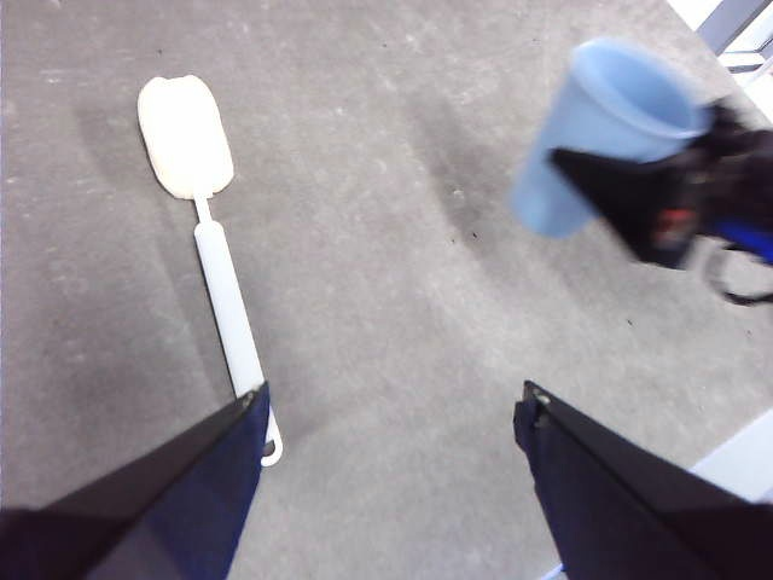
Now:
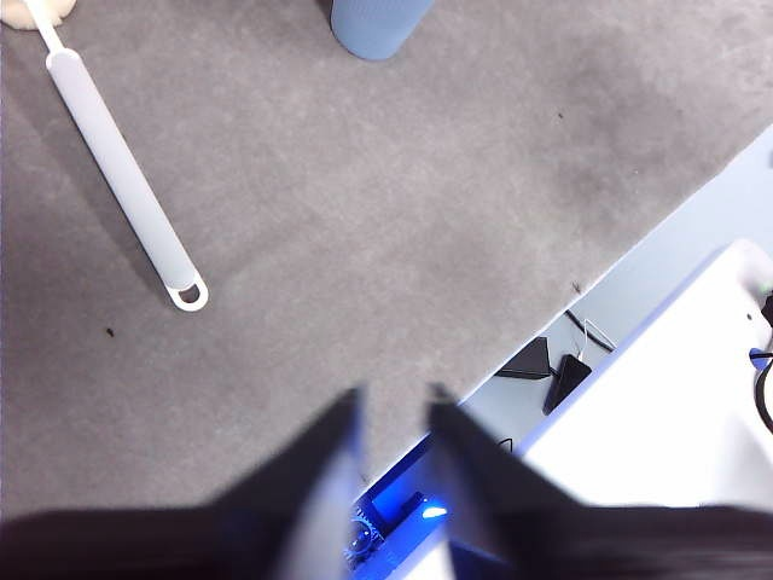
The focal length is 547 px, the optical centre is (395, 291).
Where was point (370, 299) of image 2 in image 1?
[428, 478]
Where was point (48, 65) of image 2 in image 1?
[196, 233]
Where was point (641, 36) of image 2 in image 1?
[712, 257]
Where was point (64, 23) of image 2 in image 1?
[214, 197]
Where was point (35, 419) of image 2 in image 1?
hidden
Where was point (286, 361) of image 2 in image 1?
[340, 531]
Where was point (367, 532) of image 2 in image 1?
out of view
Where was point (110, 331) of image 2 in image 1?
hidden
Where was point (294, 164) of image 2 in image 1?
[378, 337]
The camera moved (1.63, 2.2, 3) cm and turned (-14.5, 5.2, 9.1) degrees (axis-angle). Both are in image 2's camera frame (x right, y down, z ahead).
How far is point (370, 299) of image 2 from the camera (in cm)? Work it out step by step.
In image 1: (428, 478)
Lens distortion: small
Corrected for the turn = (428, 478) rotated by (14.5, -5.2, -9.1) degrees = (395, 330)
Disparity in y = 330 - 299 = 31 px
Pixels from centre = 330 - 291 = 39 px
Depth = (focal length × move down - pixels from centre × move ahead) / disparity = (547 × 2.2 - 39 × 3) / 31 = (1203.4 - 117) / 31 = 1086.4 / 31 = 35.0 cm
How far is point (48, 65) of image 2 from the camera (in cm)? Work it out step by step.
In image 1: (196, 233)
Lens distortion: small
Corrected for the turn = (196, 233) rotated by (14.5, -5.2, -9.1) degrees = (106, 122)
Disparity in x = 106 - 48 = 58 px
Pixels from centre = 106 - 395 = -289 px
Depth = (focal length × move right - pixels from centre × move ahead) / disparity = (547 × 1.63 - (-289) × 3) / 58 = (891.61 - (-867)) / 58 = 1758.61 / 58 = 30.3 cm
